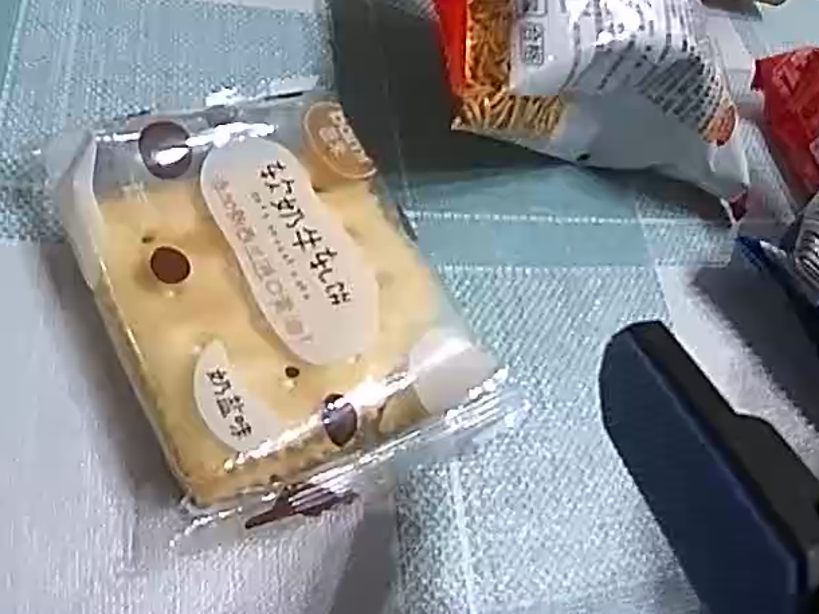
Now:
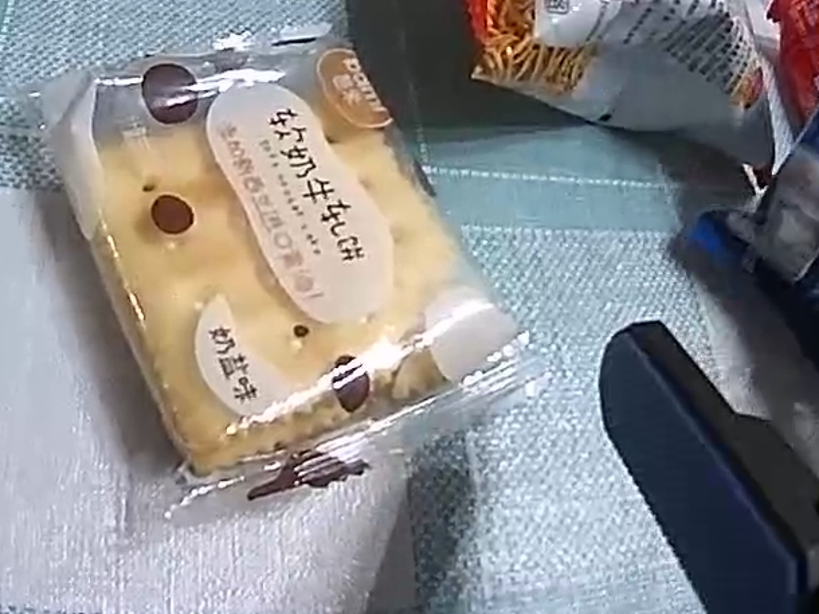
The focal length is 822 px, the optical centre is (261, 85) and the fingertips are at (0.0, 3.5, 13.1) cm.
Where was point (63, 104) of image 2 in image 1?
[65, 160]
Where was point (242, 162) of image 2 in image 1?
[234, 213]
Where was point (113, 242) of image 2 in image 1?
[115, 291]
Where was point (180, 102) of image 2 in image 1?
[175, 159]
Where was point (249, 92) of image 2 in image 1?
[240, 146]
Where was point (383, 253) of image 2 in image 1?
[368, 297]
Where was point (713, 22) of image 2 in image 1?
[685, 65]
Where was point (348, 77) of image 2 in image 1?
[334, 129]
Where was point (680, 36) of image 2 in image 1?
[653, 80]
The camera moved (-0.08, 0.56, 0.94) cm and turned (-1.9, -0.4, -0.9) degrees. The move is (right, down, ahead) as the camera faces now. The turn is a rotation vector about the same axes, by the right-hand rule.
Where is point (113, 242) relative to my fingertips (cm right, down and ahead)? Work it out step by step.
Match in image 1: (115, 291)
Lens distortion: too large to triangulate
Depth by eye ≈ 13.6 cm
Right of the camera = (x − centre x) × depth ÷ focal length = (113 − 261) × 13.6 ÷ 822 = -2.4 cm
Down from the camera = (y − centre y) × depth ÷ focal length = (242 − 85) × 13.6 ÷ 822 = 2.6 cm
Offset = (right, down, depth) − fingertips = (-2.4, 2.6, 13.6) − (0.0, 3.5, 13.1) = (-2.4, -0.9, 0.5) cm
Would closing now pinch that exact spot? maybe
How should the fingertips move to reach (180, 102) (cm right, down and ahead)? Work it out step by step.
Match in image 1: (175, 159)
Lens distortion: small
Without the rotation = (175, 159) rotated by (1.9, 0.4, 0.9) degrees = (180, 130)
Shift in y = 130 − 102 = 28 px
Pixels from centre = 130 − 85 = 45 px
Depth = (focal length × move down − pixels from centre × move ahead) ÷ shift = (822 × 0.56 − 45 × 0.94) ÷ 28 = (460.32 − 42.3) ÷ 28 = 418.02 ÷ 28 = 14.9 cm
Right of the camera = (x − centre x) × depth ÷ focal length = (180 − 261) × 14.9 ÷ 822 = -1.5 cm
Down from the camera = (y − centre y) × depth ÷ focal length = (102 − 85) × 14.9 ÷ 822 = 0.3 cm
Offset = (right, down, depth) − fingertips = (-1.5, 0.3, 14.9) − (0.0, 3.5, 13.1) = (-1.5, -3.2, 1.8) cm
Would closing now pinch that exact spot? no
